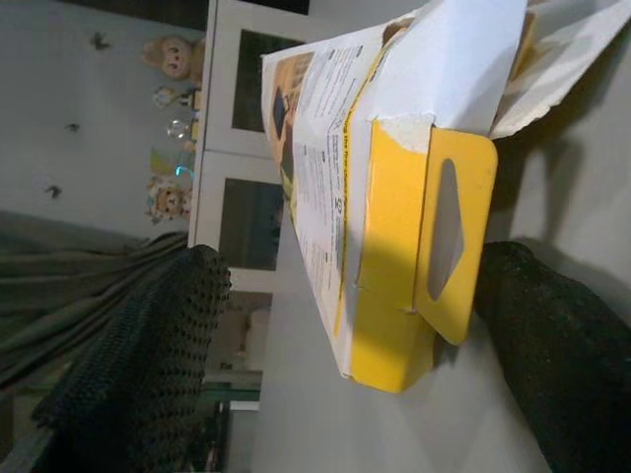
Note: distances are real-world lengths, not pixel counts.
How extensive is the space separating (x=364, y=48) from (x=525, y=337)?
0.313 ft

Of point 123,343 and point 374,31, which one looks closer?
point 123,343

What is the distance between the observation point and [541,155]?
89mm

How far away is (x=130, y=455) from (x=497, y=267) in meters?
0.07

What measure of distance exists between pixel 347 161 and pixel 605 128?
2.44 inches

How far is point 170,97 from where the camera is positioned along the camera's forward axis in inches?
45.78

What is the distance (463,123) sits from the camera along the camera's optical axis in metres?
0.08

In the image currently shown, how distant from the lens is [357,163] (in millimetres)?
108

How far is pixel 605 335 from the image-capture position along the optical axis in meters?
0.06

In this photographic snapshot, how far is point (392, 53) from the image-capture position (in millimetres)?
95

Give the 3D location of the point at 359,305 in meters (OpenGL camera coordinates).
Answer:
(0.012, -0.020, -0.112)

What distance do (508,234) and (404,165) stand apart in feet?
0.10

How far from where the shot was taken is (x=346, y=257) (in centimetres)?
12.0

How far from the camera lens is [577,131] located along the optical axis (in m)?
0.08

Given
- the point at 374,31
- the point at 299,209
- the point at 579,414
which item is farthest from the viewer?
the point at 299,209

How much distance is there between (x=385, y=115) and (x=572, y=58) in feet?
0.12

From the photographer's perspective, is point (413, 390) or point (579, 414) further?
point (413, 390)

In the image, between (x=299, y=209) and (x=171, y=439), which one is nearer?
(x=171, y=439)

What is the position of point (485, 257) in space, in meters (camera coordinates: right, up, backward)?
(0.038, -0.005, -0.090)

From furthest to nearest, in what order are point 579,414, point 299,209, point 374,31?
point 299,209, point 374,31, point 579,414

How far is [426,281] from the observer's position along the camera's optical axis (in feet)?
0.31

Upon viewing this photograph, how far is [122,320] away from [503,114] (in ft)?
0.28

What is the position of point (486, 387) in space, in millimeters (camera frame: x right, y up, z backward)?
(42, -37, -98)
